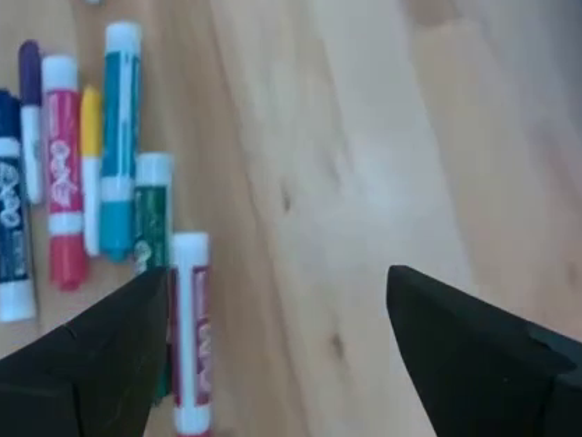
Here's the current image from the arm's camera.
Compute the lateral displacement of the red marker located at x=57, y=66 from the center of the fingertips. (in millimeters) left 102 mm
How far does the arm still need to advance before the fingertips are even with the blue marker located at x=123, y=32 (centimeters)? approx. 15.2 cm
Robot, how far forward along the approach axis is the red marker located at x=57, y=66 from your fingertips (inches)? approx. 5.8 in
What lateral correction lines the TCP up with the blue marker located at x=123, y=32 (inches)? left 2.7 in
